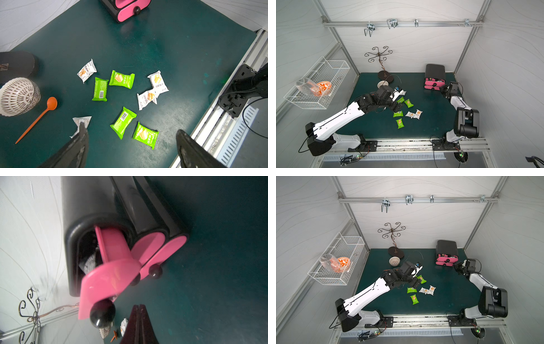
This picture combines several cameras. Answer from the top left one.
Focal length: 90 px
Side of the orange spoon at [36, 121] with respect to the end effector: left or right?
Left.
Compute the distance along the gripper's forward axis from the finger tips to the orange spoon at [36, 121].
0.165 meters.
